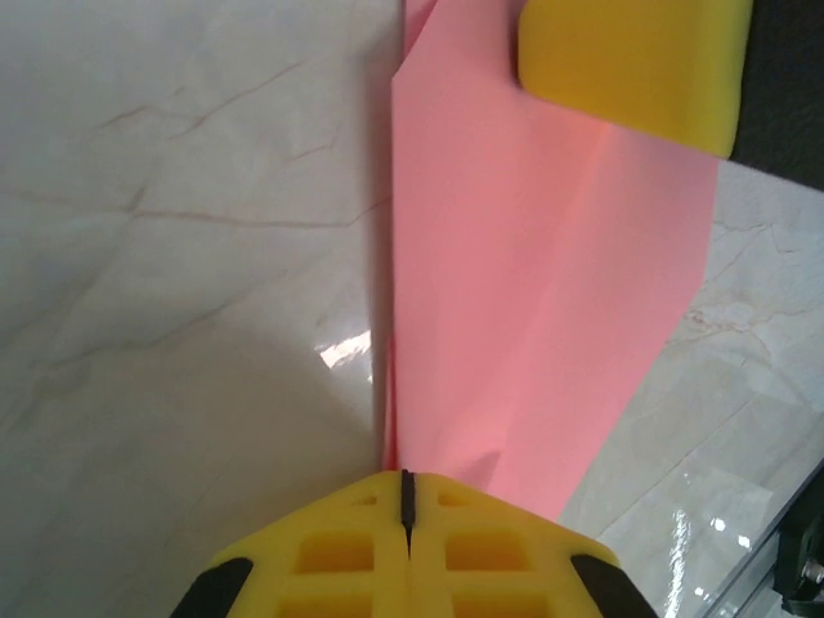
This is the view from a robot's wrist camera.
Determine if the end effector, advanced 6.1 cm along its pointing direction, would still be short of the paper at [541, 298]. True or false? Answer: False.
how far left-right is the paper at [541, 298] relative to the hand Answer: Right: 2.9 cm.
